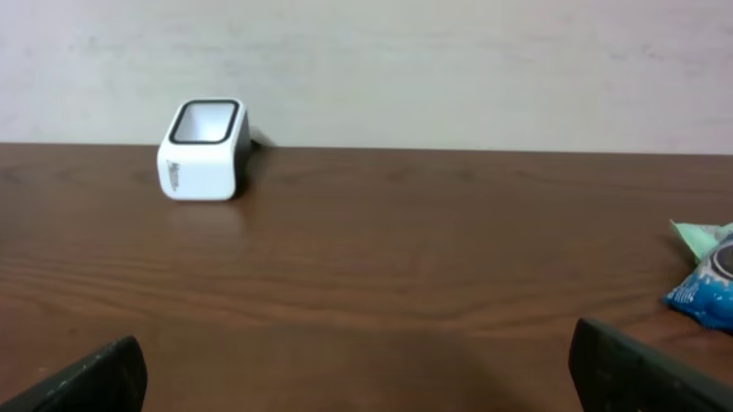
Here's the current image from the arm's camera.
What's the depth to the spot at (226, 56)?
53.5 centimeters.
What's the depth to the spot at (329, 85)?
55.9 centimeters.
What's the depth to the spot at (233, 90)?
55.7 centimeters.
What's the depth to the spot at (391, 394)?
27.3 centimeters.
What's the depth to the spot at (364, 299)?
35.0 centimeters.
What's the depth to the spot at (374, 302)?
34.7 centimeters.
